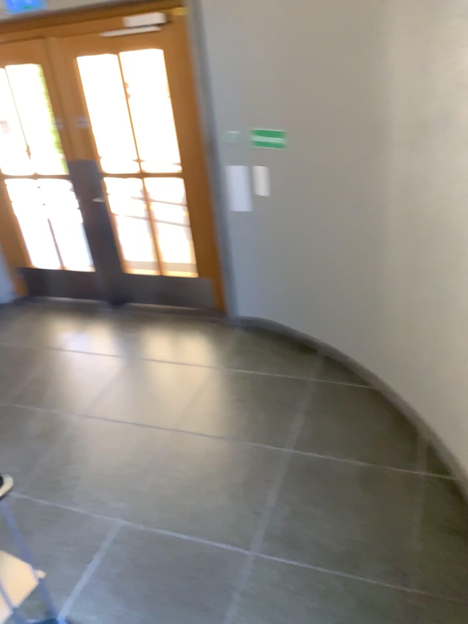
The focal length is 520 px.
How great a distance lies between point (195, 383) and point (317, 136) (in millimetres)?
1822

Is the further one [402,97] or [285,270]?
[285,270]

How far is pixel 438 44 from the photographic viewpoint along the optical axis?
216 cm

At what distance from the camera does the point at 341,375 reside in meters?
3.59

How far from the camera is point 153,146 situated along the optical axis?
4.02m

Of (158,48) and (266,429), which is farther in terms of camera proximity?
(158,48)

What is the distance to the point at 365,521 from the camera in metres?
2.55

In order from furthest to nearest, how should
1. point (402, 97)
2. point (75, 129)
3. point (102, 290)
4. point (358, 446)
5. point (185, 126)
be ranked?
point (102, 290) > point (75, 129) > point (185, 126) > point (358, 446) > point (402, 97)

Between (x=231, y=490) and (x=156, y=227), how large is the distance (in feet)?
7.73

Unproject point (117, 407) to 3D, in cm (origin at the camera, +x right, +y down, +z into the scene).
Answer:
(-78, 69, 353)

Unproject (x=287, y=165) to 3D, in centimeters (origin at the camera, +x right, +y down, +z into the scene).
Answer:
(36, -91, 342)

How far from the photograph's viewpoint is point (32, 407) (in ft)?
11.9

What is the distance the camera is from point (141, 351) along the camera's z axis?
13.5 feet

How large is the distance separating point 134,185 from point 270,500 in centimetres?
271

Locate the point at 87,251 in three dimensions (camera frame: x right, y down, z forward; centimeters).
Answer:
(-131, -49, 472)

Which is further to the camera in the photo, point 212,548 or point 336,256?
point 336,256

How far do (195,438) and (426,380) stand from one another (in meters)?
1.39

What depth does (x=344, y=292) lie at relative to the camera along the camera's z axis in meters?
3.43

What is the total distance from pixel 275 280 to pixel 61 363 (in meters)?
1.79

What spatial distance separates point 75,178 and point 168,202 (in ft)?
2.76

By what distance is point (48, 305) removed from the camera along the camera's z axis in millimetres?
4980

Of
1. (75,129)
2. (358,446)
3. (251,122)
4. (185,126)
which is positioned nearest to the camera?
(358,446)

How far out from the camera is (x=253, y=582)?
2338 mm
